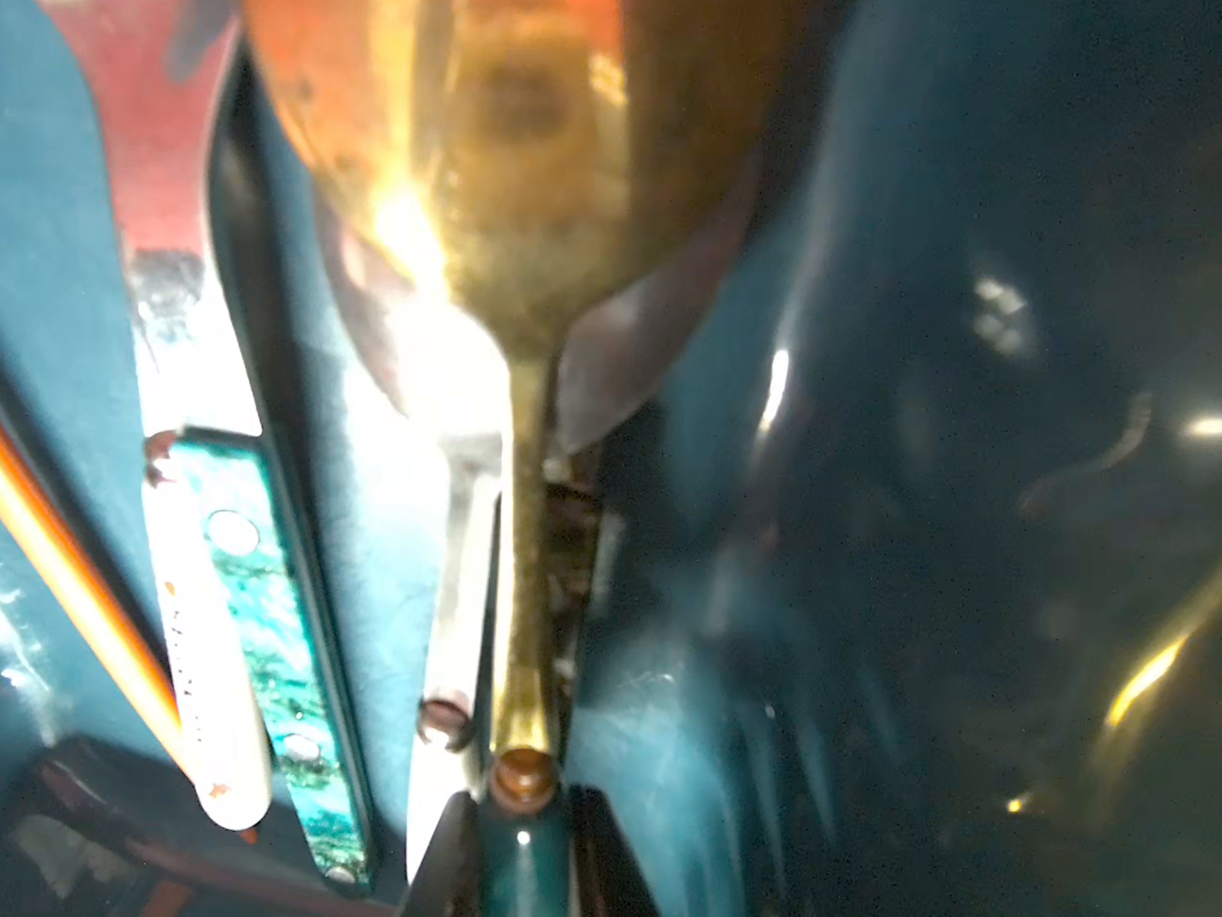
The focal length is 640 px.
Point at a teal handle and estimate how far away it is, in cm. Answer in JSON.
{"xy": [267, 580], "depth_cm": 8.8}
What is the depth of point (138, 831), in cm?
15.0
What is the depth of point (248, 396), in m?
0.074
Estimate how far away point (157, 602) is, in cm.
11.3
